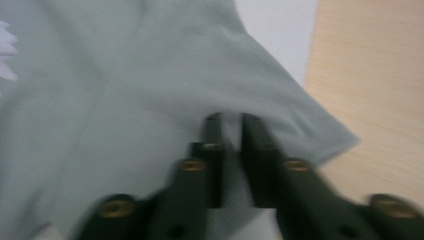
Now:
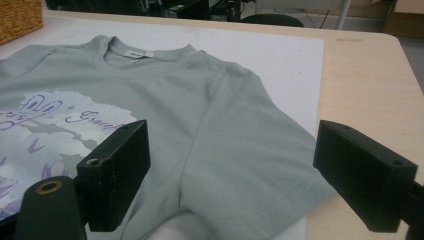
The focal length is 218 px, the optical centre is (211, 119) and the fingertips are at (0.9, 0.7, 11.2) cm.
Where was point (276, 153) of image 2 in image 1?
[240, 105]
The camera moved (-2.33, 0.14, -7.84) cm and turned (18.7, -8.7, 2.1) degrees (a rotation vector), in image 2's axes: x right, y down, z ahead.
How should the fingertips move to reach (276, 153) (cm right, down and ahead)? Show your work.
Same point in image 1: (240, 105)
Lens distortion: small
With the camera's turn undone = (240, 105) rotated by (-18.7, 8.7, -2.1) degrees = (277, 177)
Disparity in y = 177 − 153 = 24 px
Pixels from centre = 177 − 119 = 58 px
Depth = (focal length × move down − pixels from centre × move ahead) ÷ disparity = (218 × 0.14 − 58 × (-7.84)) ÷ 24 = (30.52 − (-454.72)) ÷ 24 = 485.24 ÷ 24 = 20.2 cm
Right of the camera = (x − centre x) × depth ÷ focal length = (276 − 211) × 20.2 ÷ 218 = 6.0 cm
Down from the camera = (y − centre y) × depth ÷ focal length = (153 − 119) × 20.2 ÷ 218 = 3.2 cm
From the fingertips = (right, down, depth) − fingertips = (6.0, 3.2, 20.2) − (0.9, 0.7, 11.2) = (5.1, 2.5, 9.0) cm
Between the fingers? no
